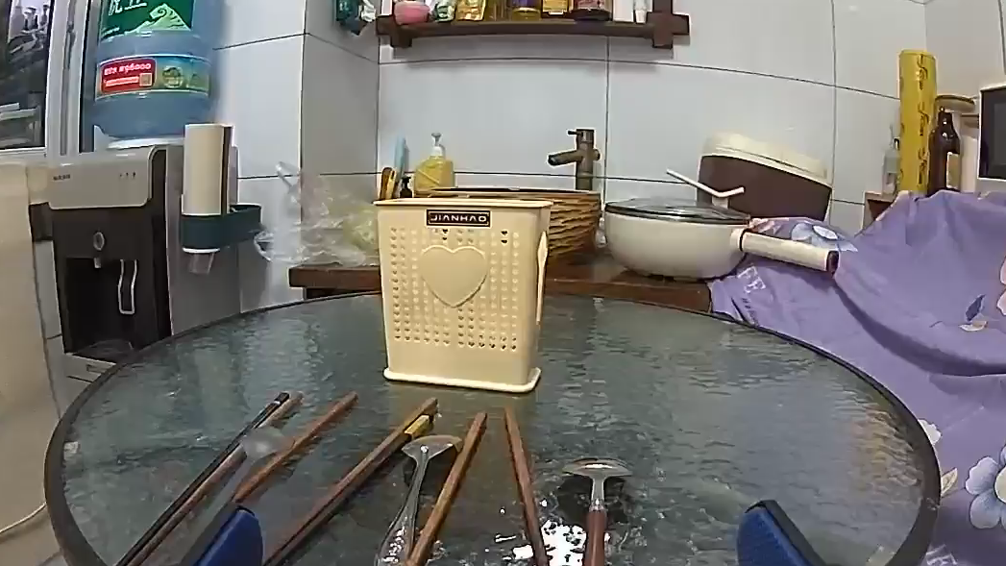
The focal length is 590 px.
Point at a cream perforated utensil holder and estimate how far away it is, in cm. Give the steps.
Location: (461, 266)
Edges: (451, 384), (463, 199)
Span in the image = sqrt((463 - 451)^2 + (384 - 199)^2) = 185 px
Physical span ≈ 15.7 cm
Distance = focal length * physical span / span in the image = 590 * 15.7 / 185 = 50.1 cm
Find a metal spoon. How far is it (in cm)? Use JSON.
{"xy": [403, 530], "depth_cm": 28.7}
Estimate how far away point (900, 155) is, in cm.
111.8
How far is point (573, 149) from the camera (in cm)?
140.6
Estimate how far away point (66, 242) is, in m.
0.950
